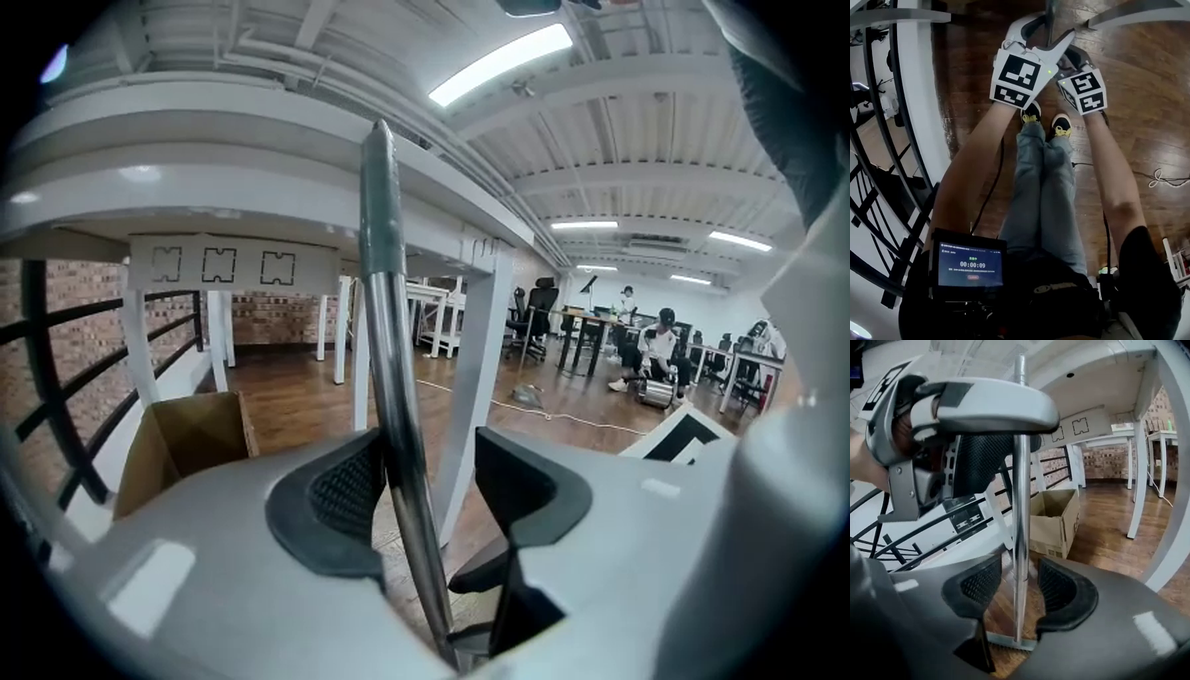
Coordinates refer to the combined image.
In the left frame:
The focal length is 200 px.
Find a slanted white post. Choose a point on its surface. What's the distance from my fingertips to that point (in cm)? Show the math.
Where the fingertips would meet: at (438, 429), depth ≈ 11.0 cm
Slanted white post: at (471, 386), depth ≈ 30.5 cm
Ahead = object depth - fingertip depth = 30.5 - 11.0 = 19.5 cm
Right of the fingertips ≈ 6.5 cm
Down from the fingertips ≈ 2.6 cm
Distance = √(ahead² + right² + down²) = √(19.5² + 6.5² + 2.6²) = 20.7 cm
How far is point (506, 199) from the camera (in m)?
2.737
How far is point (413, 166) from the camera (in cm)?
13.1
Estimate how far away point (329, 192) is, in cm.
12.8
